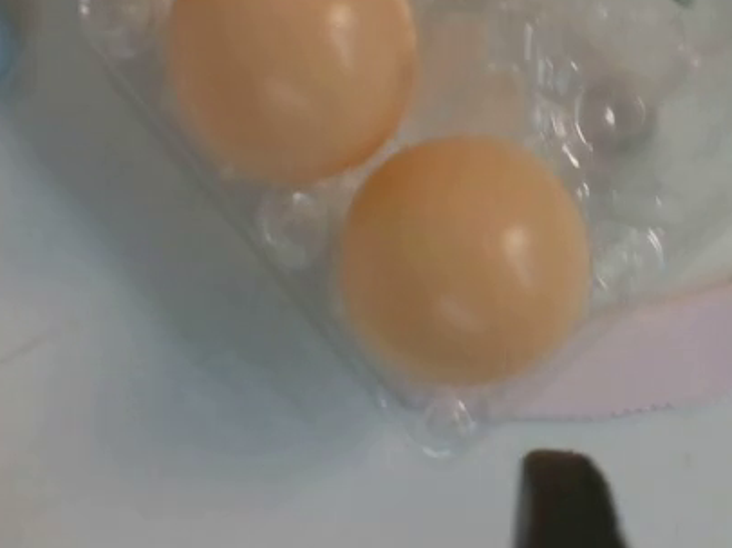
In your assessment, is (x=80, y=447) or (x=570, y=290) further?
(x=80, y=447)

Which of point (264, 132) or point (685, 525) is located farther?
point (685, 525)

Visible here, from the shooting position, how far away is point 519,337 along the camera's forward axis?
168 mm

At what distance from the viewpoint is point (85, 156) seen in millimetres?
210

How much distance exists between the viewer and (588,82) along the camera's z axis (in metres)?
0.209

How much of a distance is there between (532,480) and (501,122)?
116mm

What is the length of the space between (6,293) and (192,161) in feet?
0.141

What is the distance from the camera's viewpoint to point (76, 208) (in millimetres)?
210

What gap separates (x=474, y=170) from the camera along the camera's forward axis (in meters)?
0.166

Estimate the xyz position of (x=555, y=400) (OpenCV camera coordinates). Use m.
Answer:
(0.037, 0.025, 0.215)

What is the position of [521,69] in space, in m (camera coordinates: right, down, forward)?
(0.030, -0.039, 0.210)

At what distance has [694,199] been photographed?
213mm

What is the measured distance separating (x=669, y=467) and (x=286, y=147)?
10.6cm

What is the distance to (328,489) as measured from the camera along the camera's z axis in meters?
0.216

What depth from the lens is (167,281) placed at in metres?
0.213

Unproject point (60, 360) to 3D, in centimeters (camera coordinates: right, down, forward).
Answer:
(-5.8, 1.7, 21.0)

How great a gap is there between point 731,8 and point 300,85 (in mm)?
91

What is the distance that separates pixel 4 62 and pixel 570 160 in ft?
0.350

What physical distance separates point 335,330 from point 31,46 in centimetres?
7.7

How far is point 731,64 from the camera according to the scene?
0.209 m

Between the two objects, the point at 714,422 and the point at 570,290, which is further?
the point at 714,422
